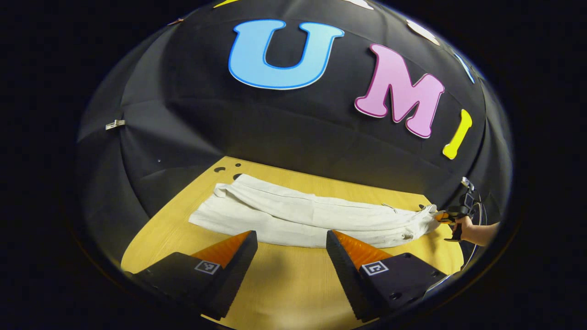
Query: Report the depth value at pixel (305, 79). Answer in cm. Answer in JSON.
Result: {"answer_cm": 32.7}
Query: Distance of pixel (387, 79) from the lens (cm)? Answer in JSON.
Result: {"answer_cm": 28.7}
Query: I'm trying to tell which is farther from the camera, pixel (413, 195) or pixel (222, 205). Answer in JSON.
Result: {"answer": "pixel (413, 195)"}
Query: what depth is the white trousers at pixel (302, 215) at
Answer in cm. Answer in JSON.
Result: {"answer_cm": 36.1}
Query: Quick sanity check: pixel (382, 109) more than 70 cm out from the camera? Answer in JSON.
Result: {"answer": false}
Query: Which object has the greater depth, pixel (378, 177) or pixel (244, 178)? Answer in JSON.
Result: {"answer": "pixel (378, 177)"}
